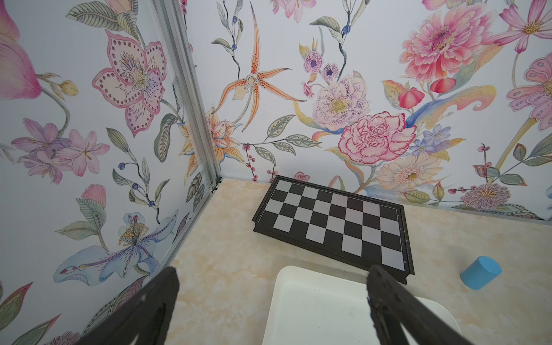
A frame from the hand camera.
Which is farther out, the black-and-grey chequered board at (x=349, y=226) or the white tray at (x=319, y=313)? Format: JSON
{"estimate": "black-and-grey chequered board"}
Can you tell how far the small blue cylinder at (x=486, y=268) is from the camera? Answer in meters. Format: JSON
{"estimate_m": 0.319}
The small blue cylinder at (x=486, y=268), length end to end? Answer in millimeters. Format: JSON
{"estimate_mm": 61}
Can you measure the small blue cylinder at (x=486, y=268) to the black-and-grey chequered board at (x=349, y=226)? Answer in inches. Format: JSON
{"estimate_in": 8.4}
